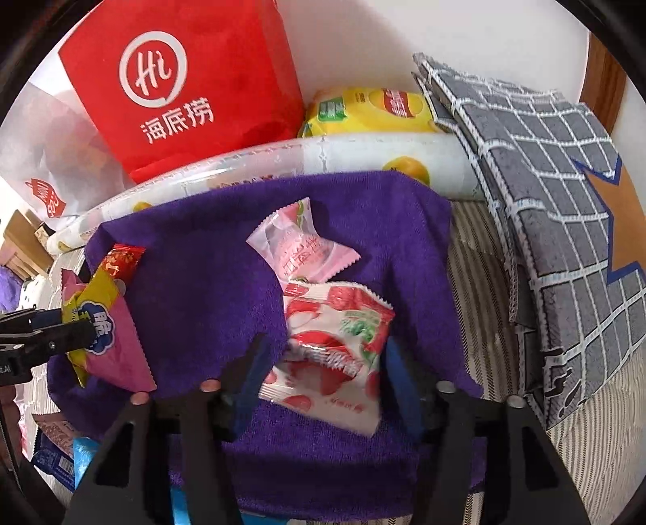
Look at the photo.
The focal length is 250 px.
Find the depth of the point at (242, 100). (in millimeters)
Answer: Depth: 163 millimeters.
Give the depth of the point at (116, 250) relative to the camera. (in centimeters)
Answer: 18.5 centimeters, roughly.
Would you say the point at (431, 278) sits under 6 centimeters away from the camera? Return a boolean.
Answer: false
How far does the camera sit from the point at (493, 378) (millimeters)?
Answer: Roughly 120 millimeters from the viewpoint.
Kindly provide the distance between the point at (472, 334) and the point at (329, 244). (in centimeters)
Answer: Straight line: 10.8 centimeters.
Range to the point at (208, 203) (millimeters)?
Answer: That's 184 millimeters.
